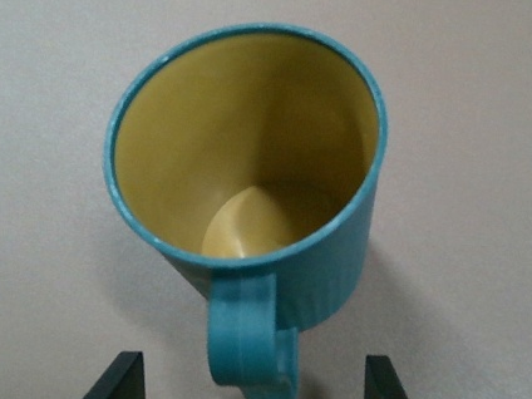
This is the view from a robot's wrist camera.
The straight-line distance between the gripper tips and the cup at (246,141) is 10 centimeters.
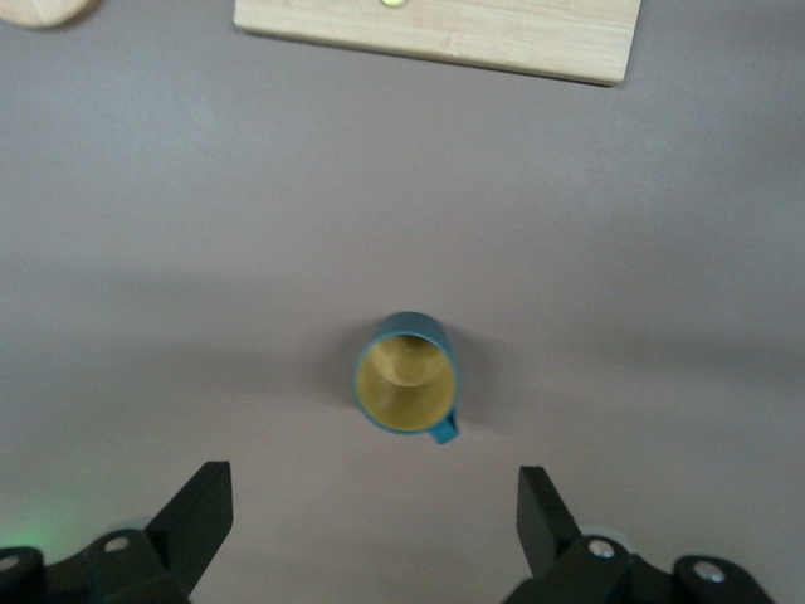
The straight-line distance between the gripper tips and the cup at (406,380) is 31 centimeters.
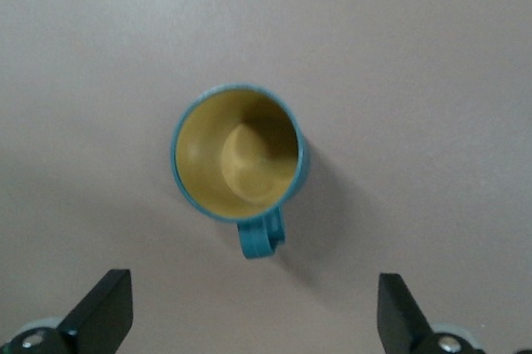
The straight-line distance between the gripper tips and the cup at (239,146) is 19 centimeters.
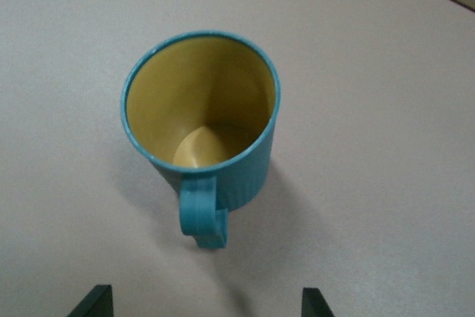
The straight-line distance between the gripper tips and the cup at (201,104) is 14 centimeters.
